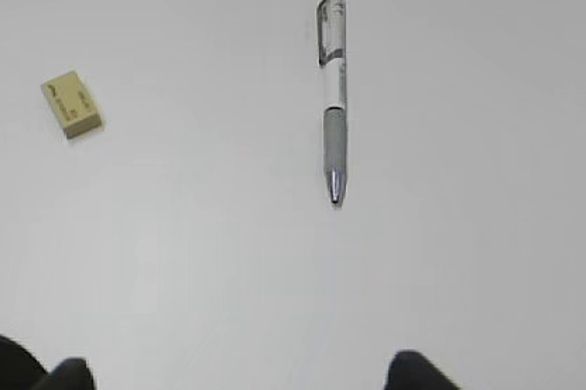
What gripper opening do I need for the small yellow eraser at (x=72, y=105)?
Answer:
2.1 cm
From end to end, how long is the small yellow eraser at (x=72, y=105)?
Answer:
3.5 cm
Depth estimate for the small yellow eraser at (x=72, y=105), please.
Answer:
37.7 cm
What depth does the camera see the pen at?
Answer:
39.9 cm
